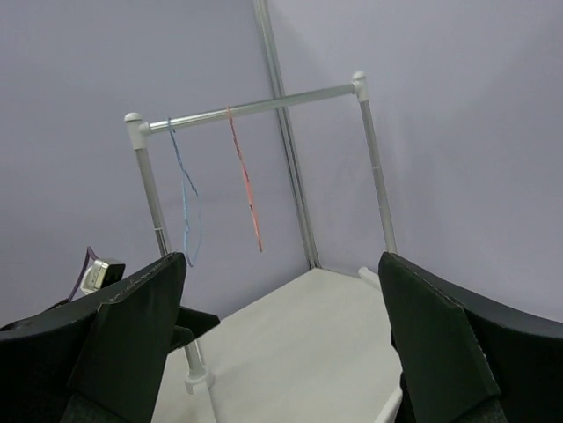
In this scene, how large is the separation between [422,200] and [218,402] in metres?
0.636

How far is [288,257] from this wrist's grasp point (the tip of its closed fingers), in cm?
103.6

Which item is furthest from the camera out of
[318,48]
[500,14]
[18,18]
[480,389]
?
[318,48]

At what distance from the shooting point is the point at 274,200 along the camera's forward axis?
112.9 centimetres

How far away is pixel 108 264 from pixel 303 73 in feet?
2.531

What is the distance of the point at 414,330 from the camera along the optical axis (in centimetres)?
11.0

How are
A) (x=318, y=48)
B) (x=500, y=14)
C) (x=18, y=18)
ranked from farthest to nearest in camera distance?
1. (x=318, y=48)
2. (x=18, y=18)
3. (x=500, y=14)

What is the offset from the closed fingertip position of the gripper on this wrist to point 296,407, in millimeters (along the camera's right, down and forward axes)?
(23, 326, 466)

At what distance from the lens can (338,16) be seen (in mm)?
852

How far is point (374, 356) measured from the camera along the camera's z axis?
27.64 inches

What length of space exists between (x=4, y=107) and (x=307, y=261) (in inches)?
36.60

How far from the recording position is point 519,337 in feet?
0.201

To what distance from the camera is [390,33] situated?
76.4 cm

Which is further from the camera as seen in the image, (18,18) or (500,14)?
(18,18)

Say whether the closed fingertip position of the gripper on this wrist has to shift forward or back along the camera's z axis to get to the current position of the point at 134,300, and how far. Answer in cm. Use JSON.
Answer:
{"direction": "back", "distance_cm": 4.9}

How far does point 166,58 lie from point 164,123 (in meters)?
0.384

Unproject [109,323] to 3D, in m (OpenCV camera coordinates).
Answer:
(-0.044, 0.027, 0.086)

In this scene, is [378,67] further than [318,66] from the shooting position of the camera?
No

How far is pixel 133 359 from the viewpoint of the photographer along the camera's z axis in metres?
0.099

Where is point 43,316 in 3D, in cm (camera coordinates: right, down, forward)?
(-5.9, 2.5, 8.3)

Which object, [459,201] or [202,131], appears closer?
[459,201]

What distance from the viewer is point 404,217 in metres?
0.892

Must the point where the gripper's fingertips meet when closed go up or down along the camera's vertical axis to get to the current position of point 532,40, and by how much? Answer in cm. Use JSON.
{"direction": "up", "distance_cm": 31.8}

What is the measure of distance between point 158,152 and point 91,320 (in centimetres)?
88.1

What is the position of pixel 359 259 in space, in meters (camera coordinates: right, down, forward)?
(0.230, 0.136, 1.066)

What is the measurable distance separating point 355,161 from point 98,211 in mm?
670

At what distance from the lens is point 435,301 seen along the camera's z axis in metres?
0.095
